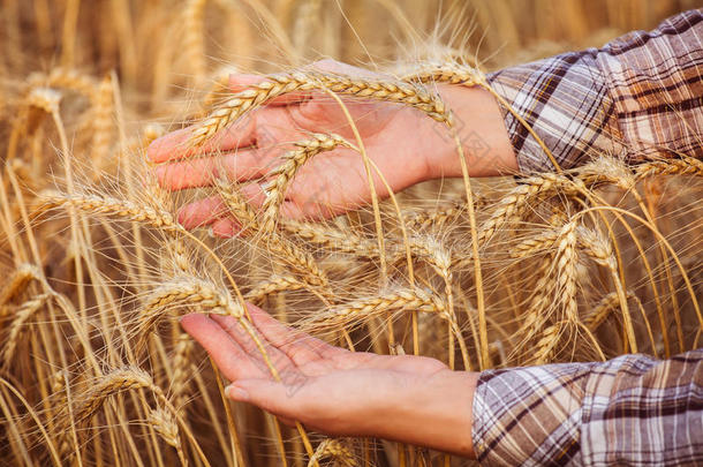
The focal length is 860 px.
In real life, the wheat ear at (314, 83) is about 135 mm long.
